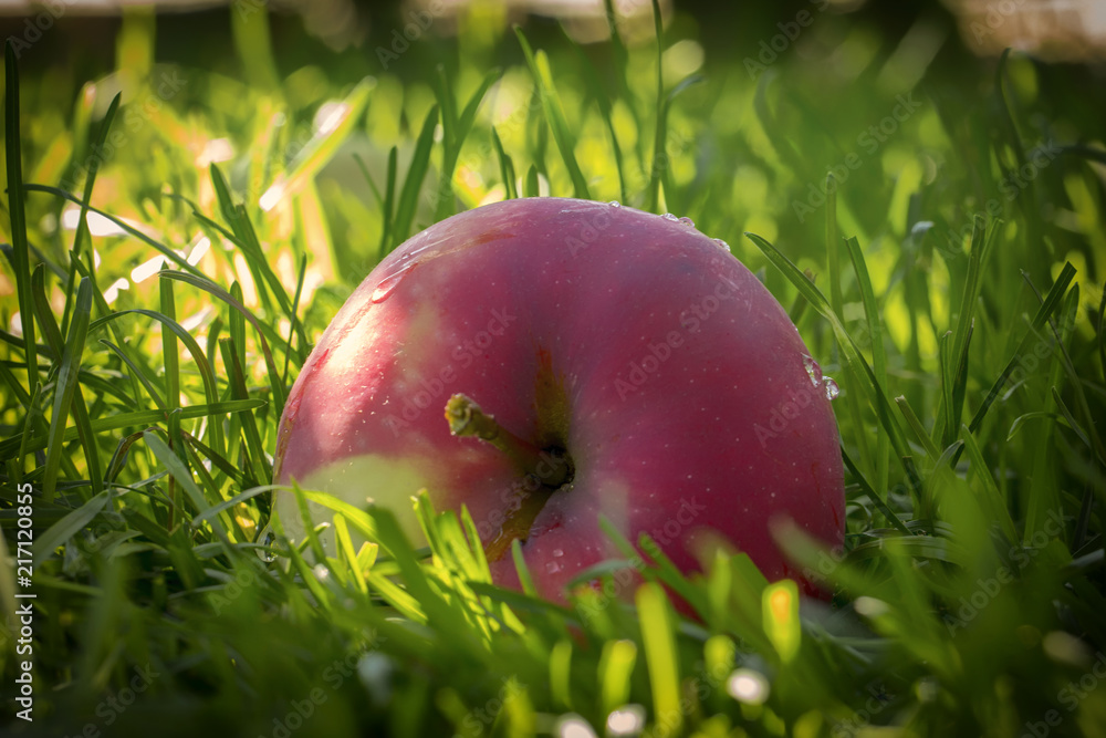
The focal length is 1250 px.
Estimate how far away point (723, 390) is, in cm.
16.6
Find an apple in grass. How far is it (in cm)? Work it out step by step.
Position in the image: (566, 393)
Opposite edges: (301, 371), (832, 419)
Size in the image = √((832 − 301)² + (419 − 371)²) = 533 px
Actual size ≈ 7.3 cm
Depth = focal length × actual size ÷ size in the image = 1250 × 7.3 ÷ 533 = 17.1 cm
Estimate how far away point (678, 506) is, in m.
0.162
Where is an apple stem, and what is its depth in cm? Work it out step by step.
Position in the image: (505, 442)
Opposite edges: (446, 404), (566, 480)
Size in the image = √((566 − 446)² + (480 − 404)²) = 142 px
Actual size ≈ 1.9 cm
Depth = focal length × actual size ÷ size in the image = 1250 × 1.9 ÷ 142 = 16.7 cm
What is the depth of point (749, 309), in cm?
17.3
